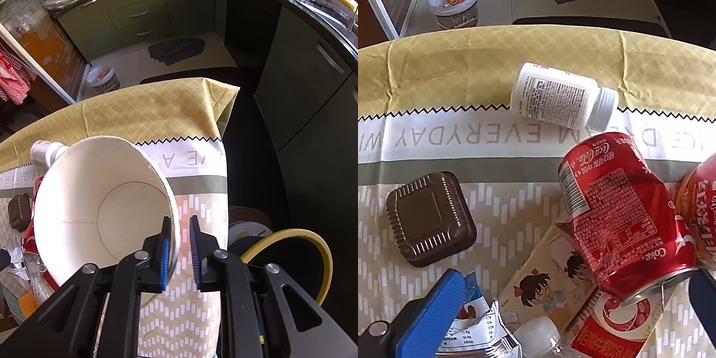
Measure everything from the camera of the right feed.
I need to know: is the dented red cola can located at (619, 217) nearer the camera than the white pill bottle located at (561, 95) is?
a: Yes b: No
a
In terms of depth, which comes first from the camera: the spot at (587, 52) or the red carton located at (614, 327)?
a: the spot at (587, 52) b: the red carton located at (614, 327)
b
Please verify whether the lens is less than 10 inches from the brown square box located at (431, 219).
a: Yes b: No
a
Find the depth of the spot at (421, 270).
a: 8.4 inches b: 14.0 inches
a
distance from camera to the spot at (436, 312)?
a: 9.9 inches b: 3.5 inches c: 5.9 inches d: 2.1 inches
b
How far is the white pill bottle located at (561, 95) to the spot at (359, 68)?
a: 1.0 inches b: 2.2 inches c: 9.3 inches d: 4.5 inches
c
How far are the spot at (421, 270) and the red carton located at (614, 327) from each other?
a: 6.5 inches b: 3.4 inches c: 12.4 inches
a
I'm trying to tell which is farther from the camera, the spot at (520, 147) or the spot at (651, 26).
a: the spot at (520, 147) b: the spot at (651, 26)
b
